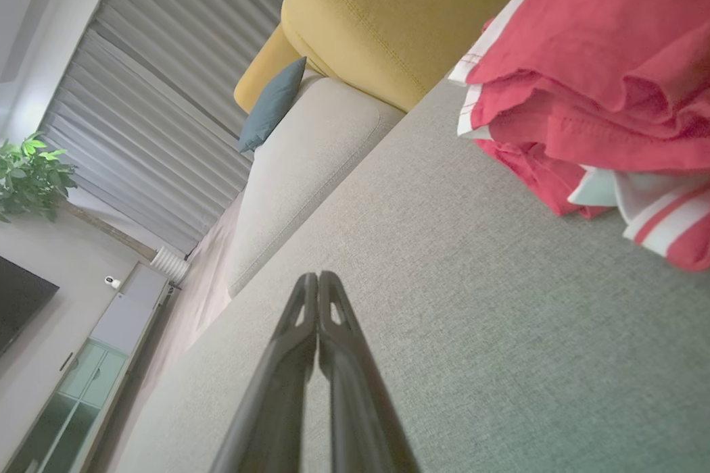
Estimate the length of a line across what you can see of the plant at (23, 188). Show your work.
Actual span ≈ 76.6 cm
Opposite edges: (3, 221), (49, 149)
Span in pixels = √((49 - 3)² + (221 - 149)²) = 85 px
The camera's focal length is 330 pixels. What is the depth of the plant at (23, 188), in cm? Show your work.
Depth = focal length × actual span / span in pixels = 330 × 76.6 / 85 = 297.4 cm
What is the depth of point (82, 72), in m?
3.261
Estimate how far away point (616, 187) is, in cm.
13.7
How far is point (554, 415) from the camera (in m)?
0.137
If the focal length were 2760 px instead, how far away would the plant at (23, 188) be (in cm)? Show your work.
Depth = focal length × actual span / span in pixels = 2760 × 76.6 / 85 = 2487.2 cm
